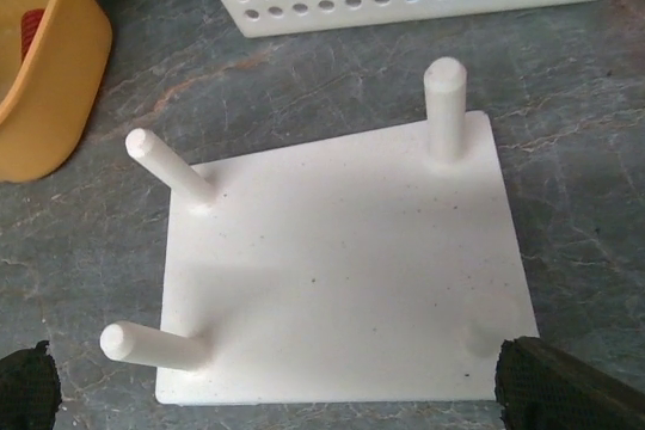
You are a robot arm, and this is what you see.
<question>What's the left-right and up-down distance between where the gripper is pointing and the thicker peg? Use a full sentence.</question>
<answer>The gripper is lined up with the thicker peg once it moves 62 mm to the right and 30 mm up.</answer>
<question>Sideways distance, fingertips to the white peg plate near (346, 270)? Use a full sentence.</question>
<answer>To line the gripper up with the white peg plate, it needs to move 35 mm to the right.</answer>
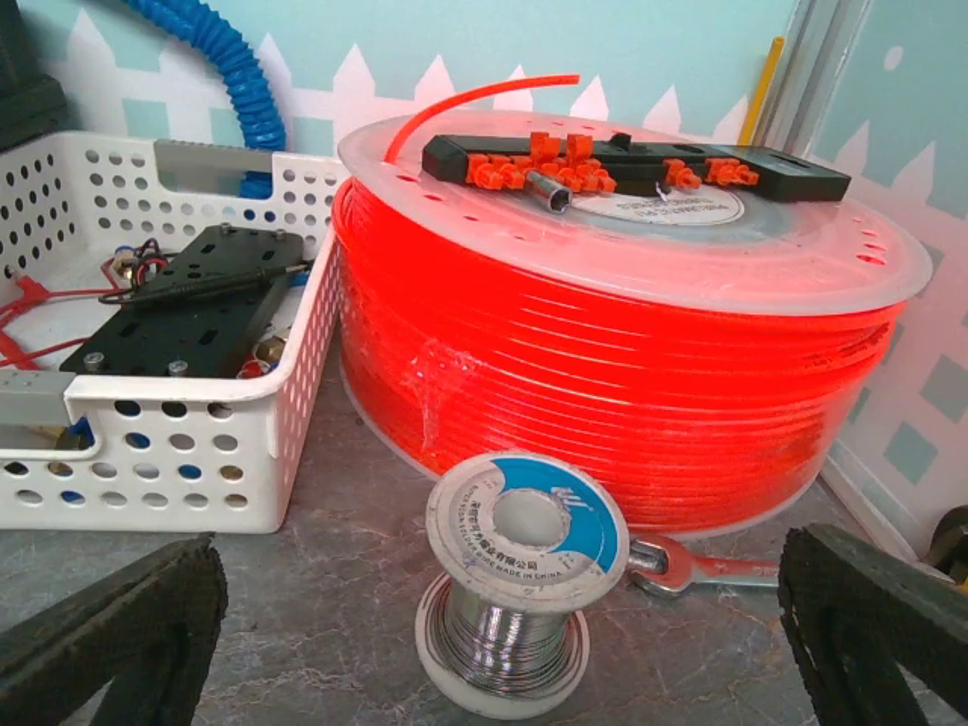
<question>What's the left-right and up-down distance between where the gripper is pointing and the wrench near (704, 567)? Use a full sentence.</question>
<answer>The gripper is lined up with the wrench near (704, 567) once it moves 92 mm to the right and 117 mm down.</answer>
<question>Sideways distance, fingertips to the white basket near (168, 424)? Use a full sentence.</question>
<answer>To line the gripper up with the white basket near (168, 424), it needs to move 107 mm to the left.</answer>
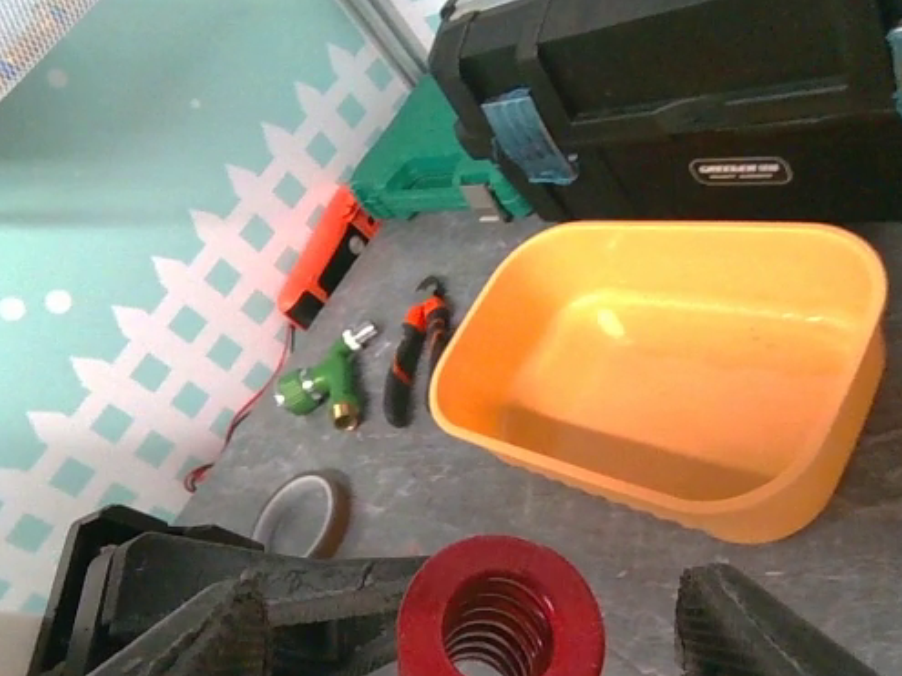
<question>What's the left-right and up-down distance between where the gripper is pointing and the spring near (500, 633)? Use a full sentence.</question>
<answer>The gripper is lined up with the spring near (500, 633) once it moves 7 mm to the right and 9 mm down.</answer>
